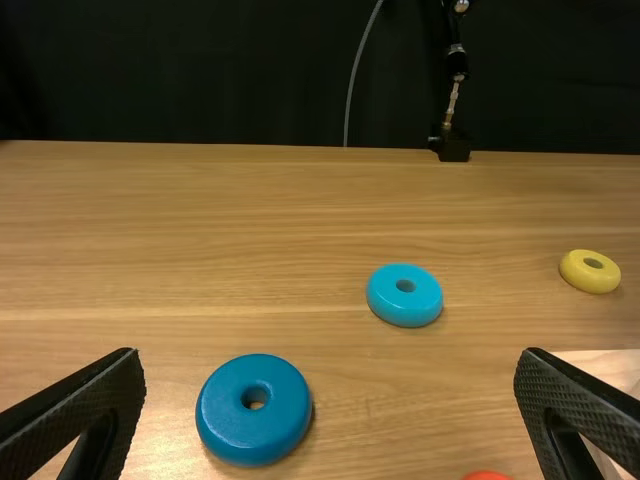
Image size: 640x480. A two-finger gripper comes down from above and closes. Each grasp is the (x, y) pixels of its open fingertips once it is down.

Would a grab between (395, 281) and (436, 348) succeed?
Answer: No

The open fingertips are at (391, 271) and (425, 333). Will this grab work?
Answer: Yes

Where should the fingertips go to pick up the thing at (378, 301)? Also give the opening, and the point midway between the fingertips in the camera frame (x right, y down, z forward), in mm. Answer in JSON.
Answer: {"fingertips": [[354, 287], [454, 313]], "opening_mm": 83, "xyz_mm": [66, 51, 324]}

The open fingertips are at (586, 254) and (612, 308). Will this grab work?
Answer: Yes

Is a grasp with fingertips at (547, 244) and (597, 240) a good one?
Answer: No

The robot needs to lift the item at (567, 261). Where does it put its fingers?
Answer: [[547, 259], [628, 295]]

